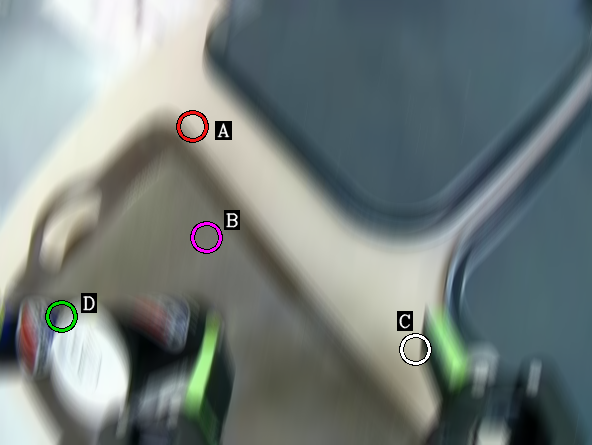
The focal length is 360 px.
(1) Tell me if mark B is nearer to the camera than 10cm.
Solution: no
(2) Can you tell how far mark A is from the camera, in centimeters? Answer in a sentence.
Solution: The z-distance from the camera to mark A is 28.1cm.
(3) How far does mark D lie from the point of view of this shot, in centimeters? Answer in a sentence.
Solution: The distance from the camera to mark D is 23.8cm.
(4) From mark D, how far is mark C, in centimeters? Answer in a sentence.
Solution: Measured point to point, mark D and mark C are 27.1cm apart.
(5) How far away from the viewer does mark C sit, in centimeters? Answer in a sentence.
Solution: In this image, the depth of mark C is roughly 22.6cm.
